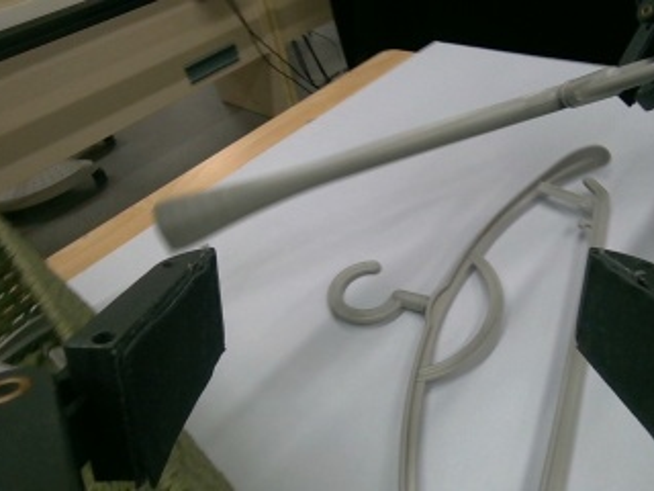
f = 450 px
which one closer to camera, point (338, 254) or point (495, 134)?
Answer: Point (338, 254)
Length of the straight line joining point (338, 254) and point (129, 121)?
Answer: 126.9 cm
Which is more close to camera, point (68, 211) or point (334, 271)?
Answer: Point (334, 271)
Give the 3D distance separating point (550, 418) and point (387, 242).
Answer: 19.0 cm
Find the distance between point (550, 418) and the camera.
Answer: 25.3 cm
